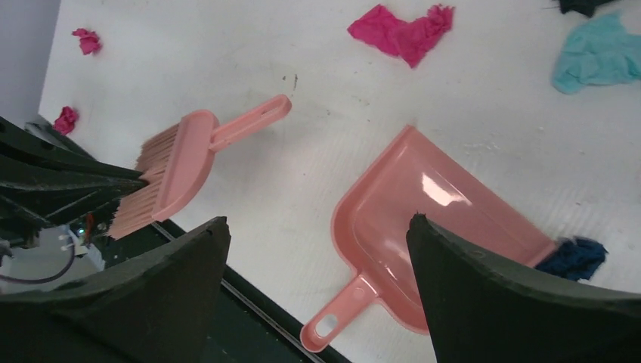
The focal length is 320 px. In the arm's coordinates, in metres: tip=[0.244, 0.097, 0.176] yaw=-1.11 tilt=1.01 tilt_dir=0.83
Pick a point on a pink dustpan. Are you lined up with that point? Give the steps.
Pink dustpan: pixel (415, 181)
Spot straight below the gripper: (407, 208)
Gap right in the image ≈ 0.008 m
Gap up in the image ≈ 0.024 m
Image right, in the arm's axes = (cos(yaw), sin(yaw)) = (cos(-1.11), sin(-1.11)) = (0.445, -0.896)
Image up, in the arm's axes = (-sin(yaw), cos(yaw)) = (0.896, 0.445)
Move = gap right × image right + gap up × image up = 0.008 × (0.445, -0.896) + 0.024 × (0.896, 0.445) = (0.025, 0.004) m
Goal = tip + move = (0.244, 0.097) + (0.025, 0.004) = (0.269, 0.101) m
Length of the move = √(0.025² + 0.004²) = 0.025 m
Lined up (within 0.02 m)? 0.025 ≥ 0.02, so no
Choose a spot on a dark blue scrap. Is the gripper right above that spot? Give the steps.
Dark blue scrap: pixel (573, 264)
Spot straight below the gripper: (407, 208)
Gap right in the image ≈ 0.117 m
Gap up in the image ≈ -0.036 m
Image right, in the arm's axes = (cos(yaw), sin(yaw)) = (cos(-1.11), sin(-1.11)) = (0.445, -0.896)
Image up, in the arm's axes = (-sin(yaw), cos(yaw)) = (0.896, 0.445)
Move = gap right × image right + gap up × image up = 0.117 × (0.445, -0.896) + (-0.036) × (0.896, 0.445) = (0.020, -0.121) m
Goal = tip + move = (0.244, 0.097) + (0.020, -0.121) = (0.264, -0.024) m
Length of the move = √(0.020² + (-0.121)²) = 0.123 m
Lined up (within 0.02 m)? 0.123 ≥ 0.02, so no
